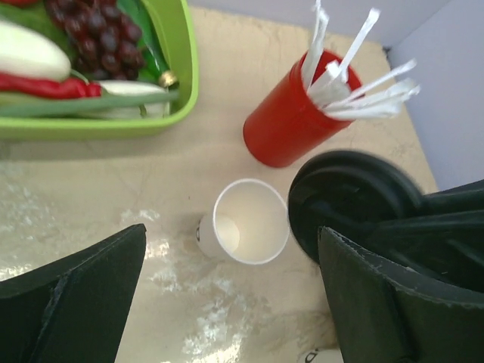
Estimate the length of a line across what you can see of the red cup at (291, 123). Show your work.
Real span ≈ 9.6 cm
Endpoints: (270, 92), (310, 149)
Span in the image = sqrt((310 - 270)^2 + (149 - 92)^2) = 70 px
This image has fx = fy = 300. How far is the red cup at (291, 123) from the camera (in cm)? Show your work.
Distance from the camera = focal length * real span / span in the image = 300 * 9.6 / 70 = 41.1 cm
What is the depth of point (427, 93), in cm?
70.1
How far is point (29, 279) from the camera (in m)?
0.08
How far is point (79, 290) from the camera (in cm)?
8.8
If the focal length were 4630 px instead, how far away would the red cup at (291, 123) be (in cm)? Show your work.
Distance from the camera = focal length * real span / span in the image = 4630 * 9.6 / 70 = 635.0 cm
